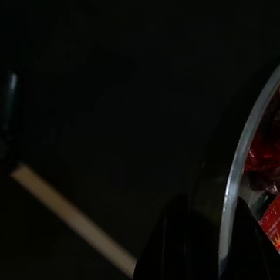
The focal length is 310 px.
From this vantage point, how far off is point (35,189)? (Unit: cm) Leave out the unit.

59.6

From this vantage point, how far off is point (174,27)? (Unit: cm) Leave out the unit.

56.8

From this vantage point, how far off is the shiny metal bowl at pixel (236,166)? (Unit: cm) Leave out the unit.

7.9

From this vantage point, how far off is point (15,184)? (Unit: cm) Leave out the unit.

58.9

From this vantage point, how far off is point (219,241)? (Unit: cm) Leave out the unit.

7.5

